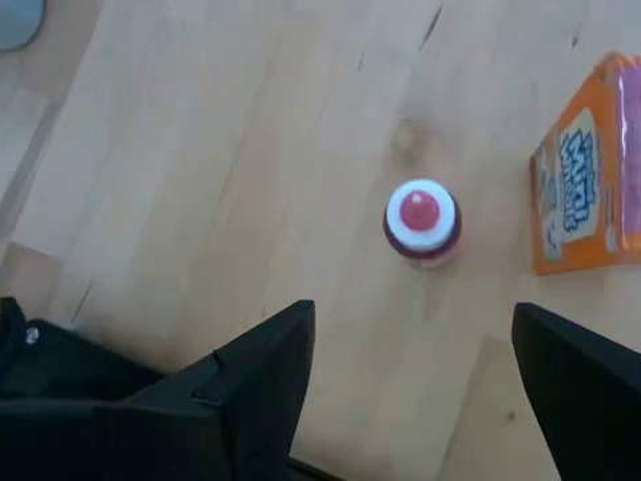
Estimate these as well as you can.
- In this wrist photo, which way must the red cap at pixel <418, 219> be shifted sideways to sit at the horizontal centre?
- left
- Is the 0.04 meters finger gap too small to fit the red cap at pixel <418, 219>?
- no
